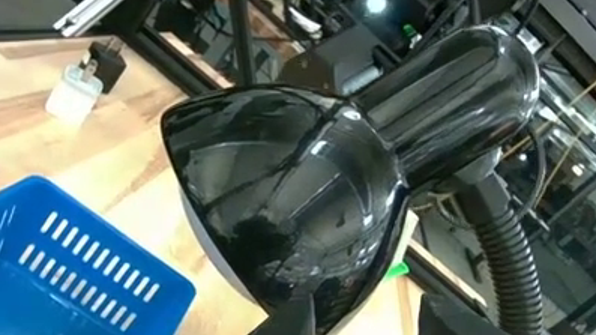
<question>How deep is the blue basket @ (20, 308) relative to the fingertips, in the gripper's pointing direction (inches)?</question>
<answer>5.7 in or so.</answer>
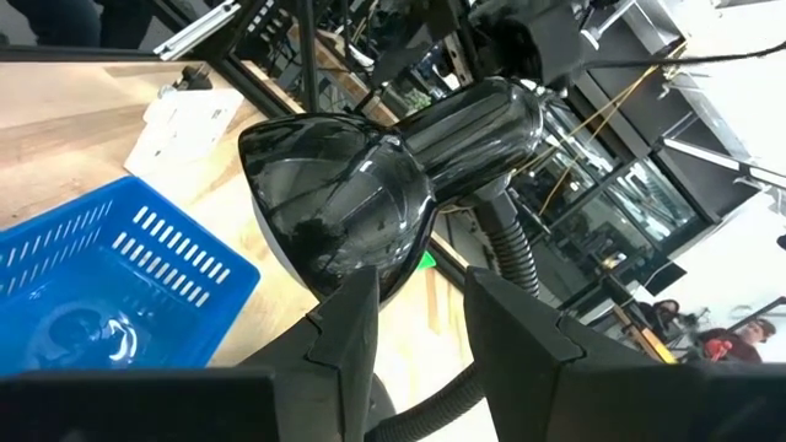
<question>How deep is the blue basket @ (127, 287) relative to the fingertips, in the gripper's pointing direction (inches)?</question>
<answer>5.6 in or so.</answer>
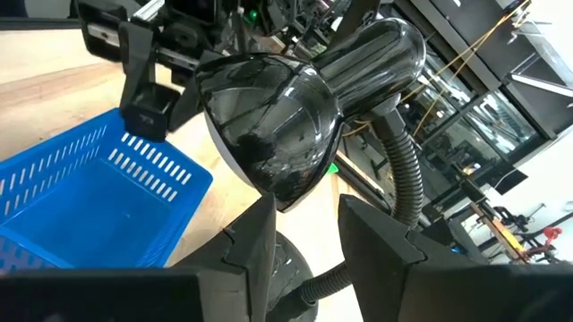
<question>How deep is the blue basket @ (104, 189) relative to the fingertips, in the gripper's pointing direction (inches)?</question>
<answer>5.7 in or so.</answer>
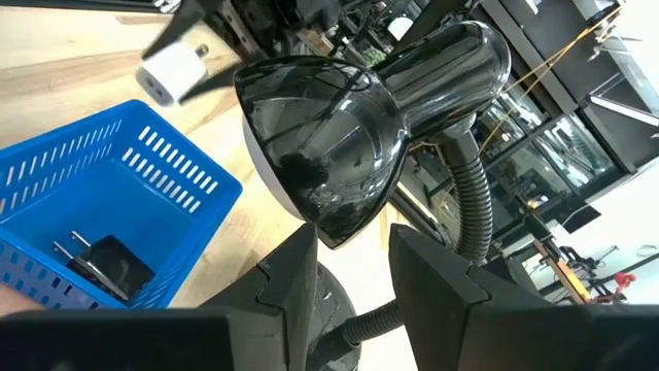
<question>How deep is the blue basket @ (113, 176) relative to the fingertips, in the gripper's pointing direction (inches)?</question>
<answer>6.4 in or so.</answer>
